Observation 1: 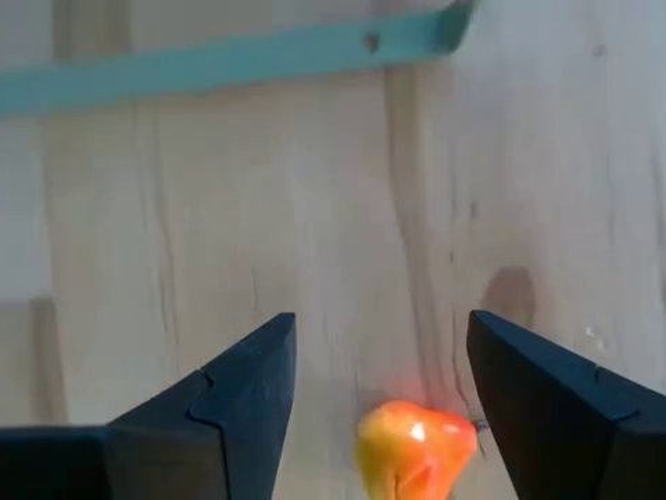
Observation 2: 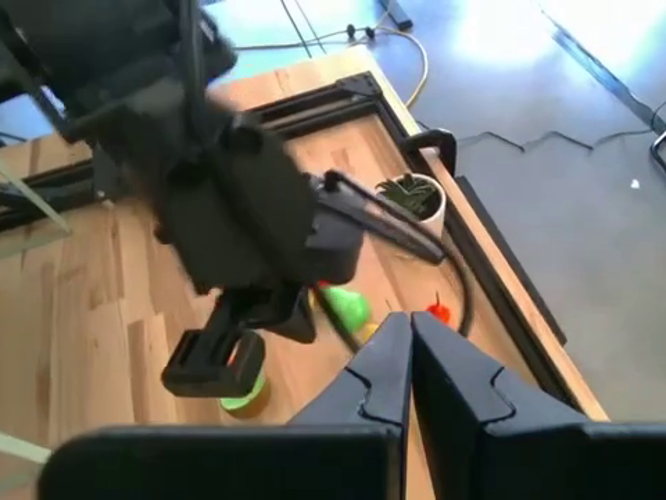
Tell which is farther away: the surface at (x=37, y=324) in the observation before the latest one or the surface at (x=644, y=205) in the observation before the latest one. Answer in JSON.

{"result": "surface at (x=37, y=324) in the observation before the latest one"}

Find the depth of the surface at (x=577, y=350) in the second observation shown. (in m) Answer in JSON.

{"result_m": 1.271}

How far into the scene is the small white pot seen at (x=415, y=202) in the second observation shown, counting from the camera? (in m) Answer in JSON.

{"result_m": 0.500}

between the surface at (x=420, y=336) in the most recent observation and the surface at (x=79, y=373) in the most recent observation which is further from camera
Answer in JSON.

{"result": "surface at (x=79, y=373) in the most recent observation"}

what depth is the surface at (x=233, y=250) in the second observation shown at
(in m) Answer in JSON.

{"result_m": 0.182}

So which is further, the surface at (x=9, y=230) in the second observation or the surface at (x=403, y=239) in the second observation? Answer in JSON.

{"result": "surface at (x=9, y=230) in the second observation"}

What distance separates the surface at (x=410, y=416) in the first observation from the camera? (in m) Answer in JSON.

{"result_m": 0.135}

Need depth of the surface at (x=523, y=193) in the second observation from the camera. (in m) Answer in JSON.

{"result_m": 1.624}

